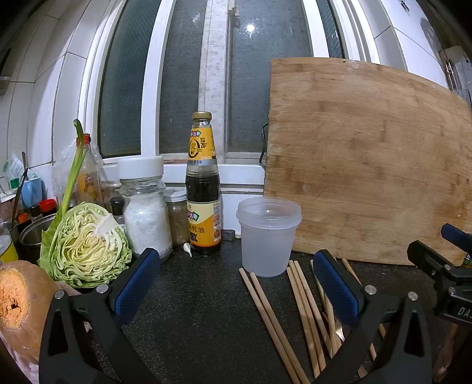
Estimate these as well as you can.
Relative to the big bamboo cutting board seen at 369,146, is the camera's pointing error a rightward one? no
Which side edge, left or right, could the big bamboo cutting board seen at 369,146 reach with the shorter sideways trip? right
